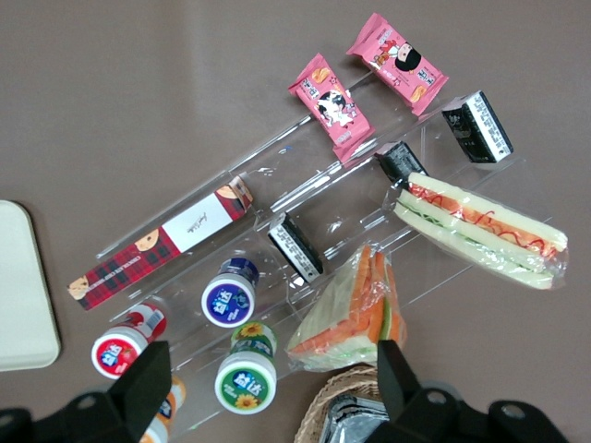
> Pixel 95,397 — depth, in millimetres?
99 mm
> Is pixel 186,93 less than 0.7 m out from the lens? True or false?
true
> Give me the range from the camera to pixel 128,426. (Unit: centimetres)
10.4 cm
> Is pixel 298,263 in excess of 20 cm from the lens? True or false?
true
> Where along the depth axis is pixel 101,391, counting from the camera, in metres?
0.102 m
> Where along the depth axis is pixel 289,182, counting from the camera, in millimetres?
513 mm
